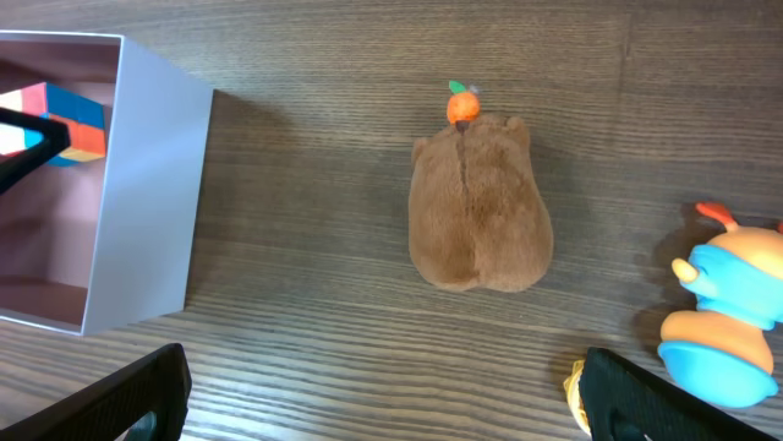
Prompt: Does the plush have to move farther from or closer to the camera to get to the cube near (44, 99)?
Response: farther

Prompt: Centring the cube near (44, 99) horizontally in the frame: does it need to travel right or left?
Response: right

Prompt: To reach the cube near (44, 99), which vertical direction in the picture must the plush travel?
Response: up

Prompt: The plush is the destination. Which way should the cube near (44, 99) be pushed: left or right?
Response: right

